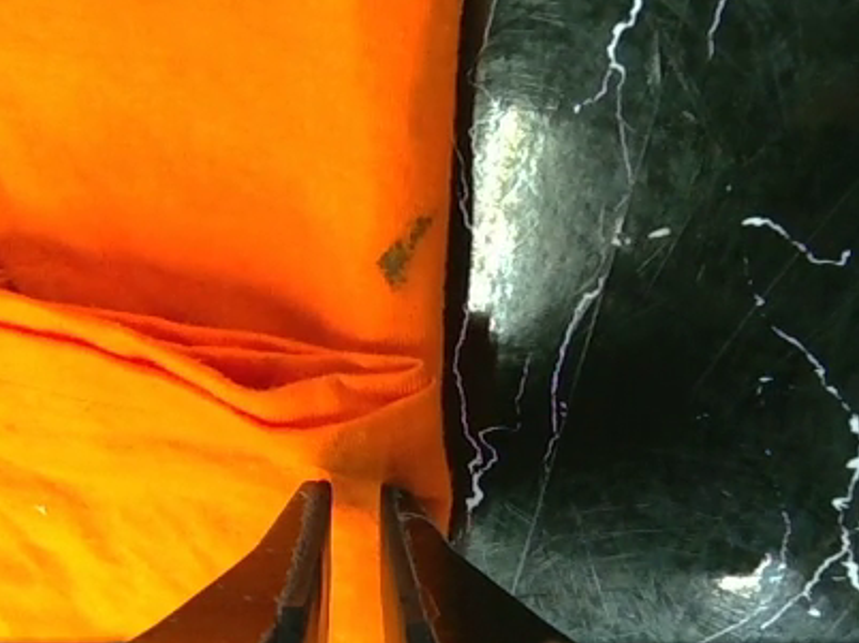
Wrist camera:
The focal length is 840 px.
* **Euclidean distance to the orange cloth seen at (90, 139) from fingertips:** 8.3 cm
